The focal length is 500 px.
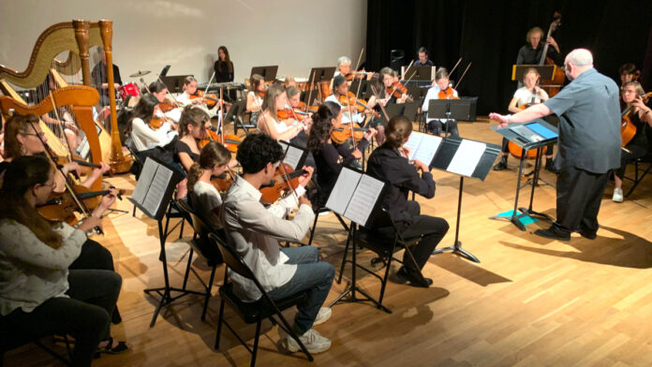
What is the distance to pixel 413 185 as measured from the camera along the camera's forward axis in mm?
3268

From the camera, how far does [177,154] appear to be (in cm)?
399

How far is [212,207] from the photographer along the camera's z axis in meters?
3.10

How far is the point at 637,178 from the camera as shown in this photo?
19.2ft

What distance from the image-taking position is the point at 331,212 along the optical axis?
5.07 m

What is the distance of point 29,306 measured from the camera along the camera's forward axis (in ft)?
7.40

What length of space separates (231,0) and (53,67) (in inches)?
215

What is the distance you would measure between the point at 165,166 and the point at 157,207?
24 cm

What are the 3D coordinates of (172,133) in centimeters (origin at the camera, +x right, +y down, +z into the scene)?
(-151, -49, 494)

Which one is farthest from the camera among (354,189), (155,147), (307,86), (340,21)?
(340,21)

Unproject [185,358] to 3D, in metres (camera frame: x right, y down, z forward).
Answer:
(-0.78, 0.97, 2.79)

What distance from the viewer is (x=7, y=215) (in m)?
2.15

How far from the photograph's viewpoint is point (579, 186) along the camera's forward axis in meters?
4.10

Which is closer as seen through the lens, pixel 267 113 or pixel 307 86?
pixel 267 113

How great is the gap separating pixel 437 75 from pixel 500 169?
166 centimetres

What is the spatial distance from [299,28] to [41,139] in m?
8.69

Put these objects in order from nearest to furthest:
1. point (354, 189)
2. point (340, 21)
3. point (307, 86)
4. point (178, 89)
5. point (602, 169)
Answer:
point (354, 189), point (602, 169), point (178, 89), point (307, 86), point (340, 21)

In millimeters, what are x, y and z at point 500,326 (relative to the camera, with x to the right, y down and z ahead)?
(1066, 871, 3062)

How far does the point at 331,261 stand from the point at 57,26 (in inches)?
123

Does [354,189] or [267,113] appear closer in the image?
[354,189]

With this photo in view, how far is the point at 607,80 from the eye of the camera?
393 cm

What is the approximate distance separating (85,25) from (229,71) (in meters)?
5.64
